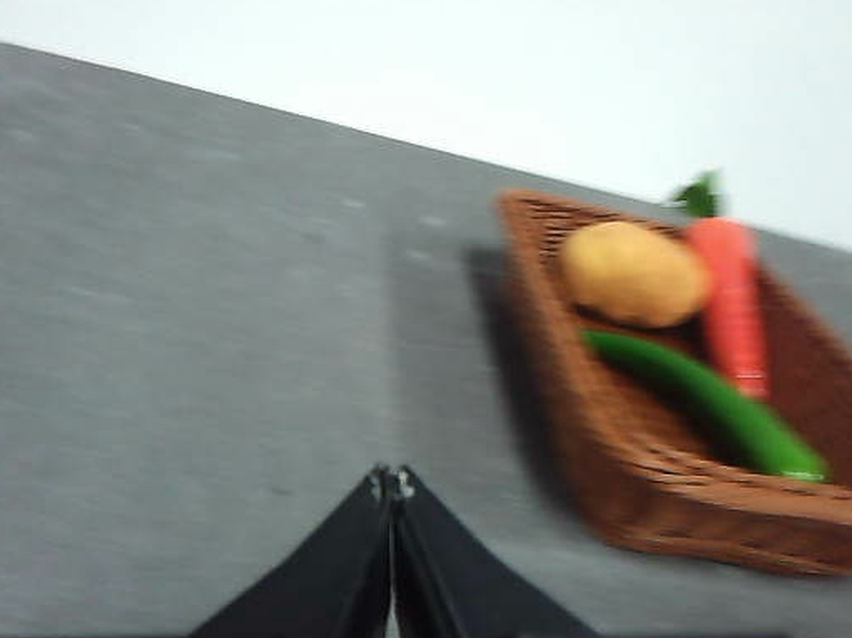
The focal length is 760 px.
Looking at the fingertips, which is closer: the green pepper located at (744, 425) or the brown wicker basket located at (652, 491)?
brown wicker basket
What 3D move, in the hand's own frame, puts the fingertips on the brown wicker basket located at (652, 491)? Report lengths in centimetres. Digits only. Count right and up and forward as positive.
+9.7, -8.1, +13.0
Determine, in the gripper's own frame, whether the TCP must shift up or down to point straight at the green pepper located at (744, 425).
down
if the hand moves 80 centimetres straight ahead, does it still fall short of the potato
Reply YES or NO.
NO.
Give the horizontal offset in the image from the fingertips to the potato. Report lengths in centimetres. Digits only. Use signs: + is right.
+14.2
